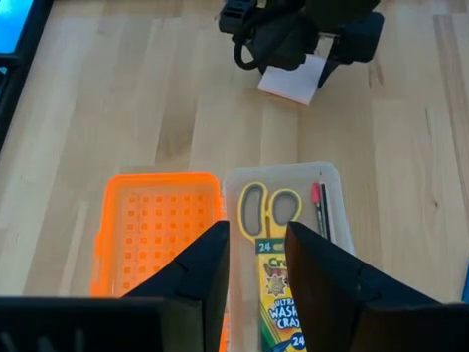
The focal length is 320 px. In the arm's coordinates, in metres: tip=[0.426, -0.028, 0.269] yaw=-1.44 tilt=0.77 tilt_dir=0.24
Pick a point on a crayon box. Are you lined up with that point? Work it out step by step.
Crayon box: at (279, 297)
Where the gripper would land if it went straight down: (267, 295)
Offset right in the picture ≈ 0.012 m
Offset up in the picture ≈ -0.003 m
Picture right, in the arm's axes = (cos(yaw), sin(yaw)) = (cos(-1.44), sin(-1.44)) = (0.130, -0.991)
Picture up, in the arm's axes = (-sin(yaw), cos(yaw)) = (0.991, 0.130)
Move = offset right · picture right + offset up · picture up = 0.012 · (0.130, -0.991) + (-0.003) · (0.991, 0.130) = (-0.001, -0.012) m
Target = tip + move = (0.426, -0.028) + (-0.001, -0.012) = (0.425, -0.040) m
Length of the move = √((-0.001)² + (-0.012)²) = 0.012 m
Lined up (within 0.02 m)? 0.012 < 0.02, so yes
